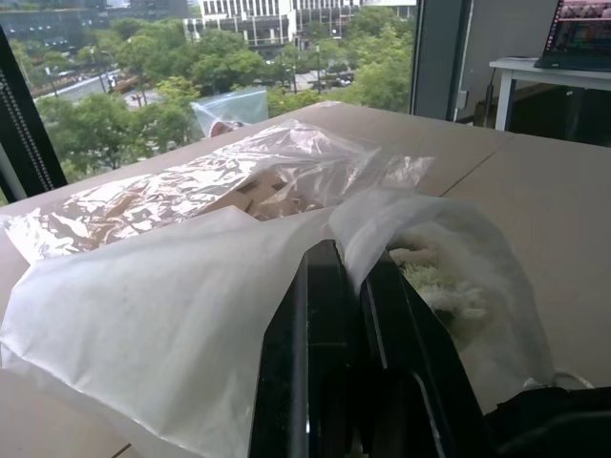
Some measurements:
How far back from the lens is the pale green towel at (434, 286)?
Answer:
0.097 meters.
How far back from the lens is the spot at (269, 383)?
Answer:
0.061 meters.
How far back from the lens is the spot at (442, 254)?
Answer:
0.101 meters.
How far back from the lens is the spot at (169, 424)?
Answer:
0.089 meters.
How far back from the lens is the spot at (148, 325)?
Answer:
0.106 meters.
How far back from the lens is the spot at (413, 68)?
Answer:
1.053 meters.
